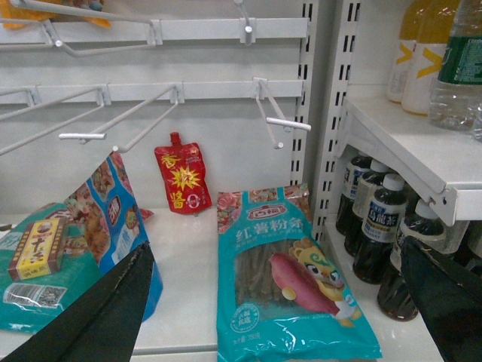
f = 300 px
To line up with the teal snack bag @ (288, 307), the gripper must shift right.
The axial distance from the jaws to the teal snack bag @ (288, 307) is 19.3 centimetres.
